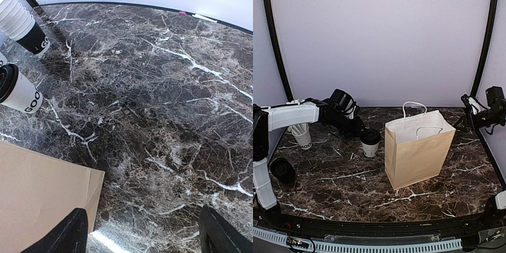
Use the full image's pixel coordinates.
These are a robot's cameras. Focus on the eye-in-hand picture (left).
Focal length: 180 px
> what correction lines the end effector up with the coffee at (x=13, y=90)? horizontal and vertical
Give it in centimetres. Format: JSON Use signs: + is right and up.
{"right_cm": -25.8, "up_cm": 2.6}
> Work out how far the coffee at (x=13, y=90) is from the camera's viewpoint. Give it in centimetres. Format: JSON
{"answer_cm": 29.0}
